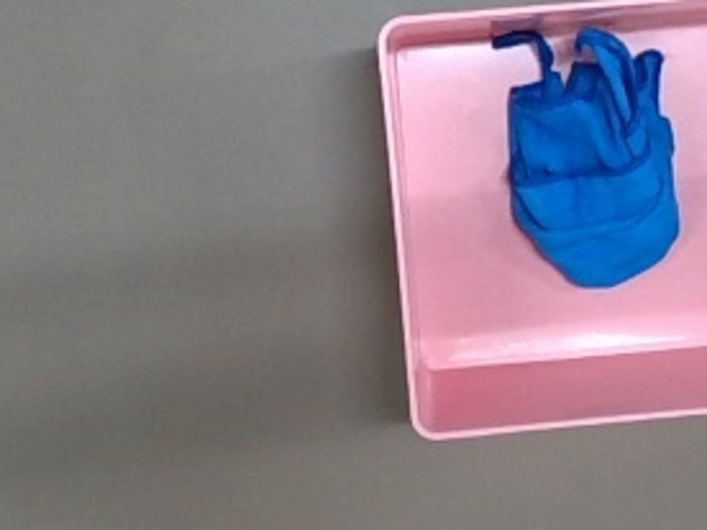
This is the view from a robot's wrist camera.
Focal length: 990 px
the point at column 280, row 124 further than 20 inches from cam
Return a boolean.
True
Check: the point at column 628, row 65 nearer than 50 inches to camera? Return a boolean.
True
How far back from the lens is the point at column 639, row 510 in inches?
27 inches
